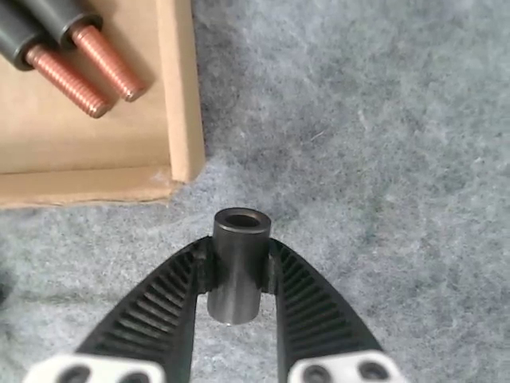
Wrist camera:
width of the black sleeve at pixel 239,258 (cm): 2
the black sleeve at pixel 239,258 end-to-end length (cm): 4
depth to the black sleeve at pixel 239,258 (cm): 12
